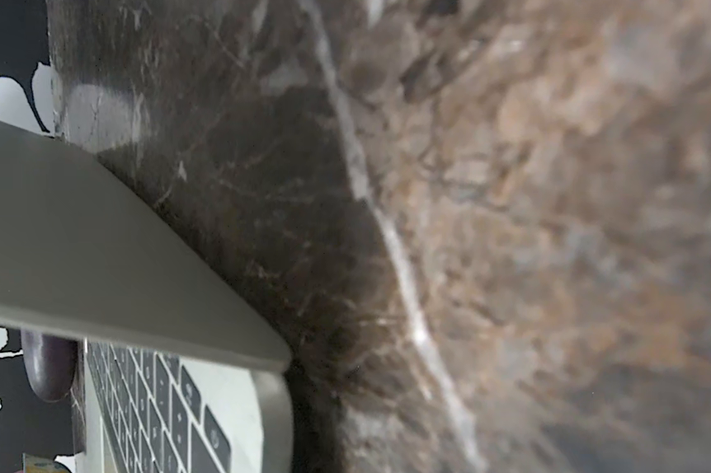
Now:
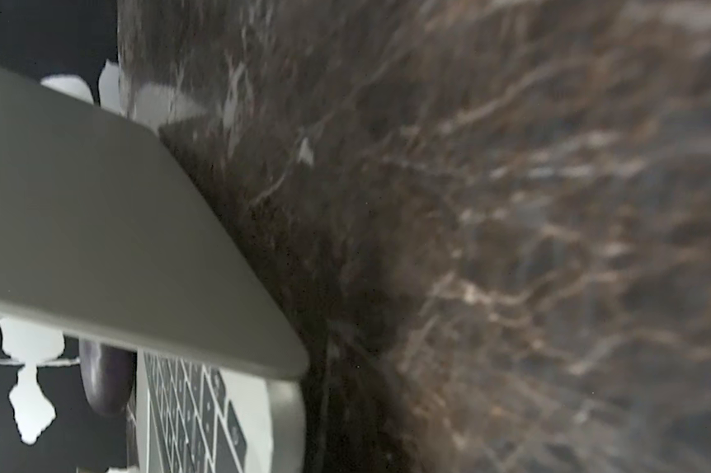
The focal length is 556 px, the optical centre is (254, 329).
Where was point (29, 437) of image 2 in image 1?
out of view
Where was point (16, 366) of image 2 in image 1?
out of view
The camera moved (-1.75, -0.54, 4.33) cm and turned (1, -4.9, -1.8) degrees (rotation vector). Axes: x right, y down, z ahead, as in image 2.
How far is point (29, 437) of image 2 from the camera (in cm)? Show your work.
Match in image 1: out of view, so can't triangulate
Depth: about 65.7 cm
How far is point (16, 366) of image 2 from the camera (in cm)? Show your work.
Match in image 1: out of view, so can't triangulate
Depth: about 62.9 cm
